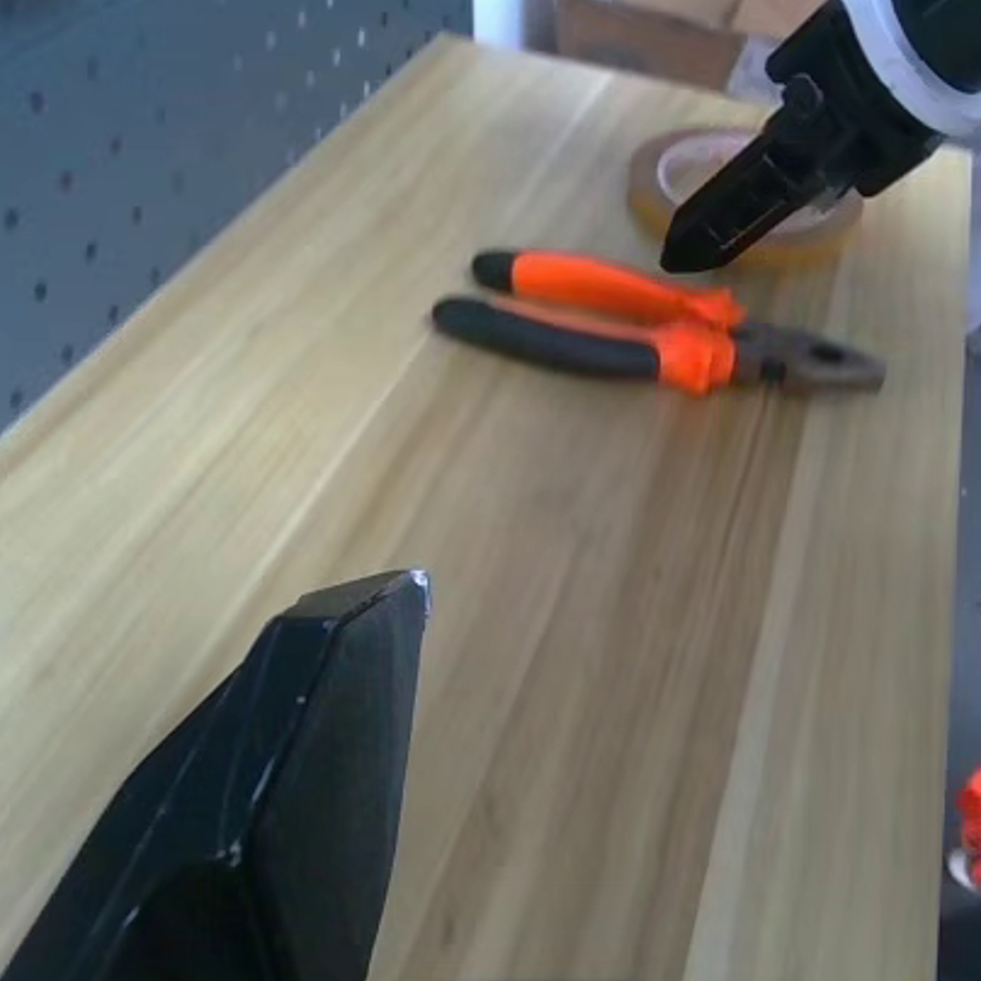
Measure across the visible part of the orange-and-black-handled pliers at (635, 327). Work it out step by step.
Actual size ~ 14.7 cm
Endpoints: (504, 295), (877, 387)
Apparent size = sqrt((877 - 504)**2 + (387 - 295)**2) = 384 px
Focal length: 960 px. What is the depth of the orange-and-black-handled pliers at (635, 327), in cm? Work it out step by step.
Distance = focal length * actual size / apparent size = 960 * 14.7 / 384 = 36.8 cm
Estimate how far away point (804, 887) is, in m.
0.237
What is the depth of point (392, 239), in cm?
39.6
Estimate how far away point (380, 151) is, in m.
0.442
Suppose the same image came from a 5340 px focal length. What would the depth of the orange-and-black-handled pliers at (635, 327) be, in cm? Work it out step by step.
Distance = focal length * actual size / apparent size = 5340 * 14.7 / 384 = 204.4 cm
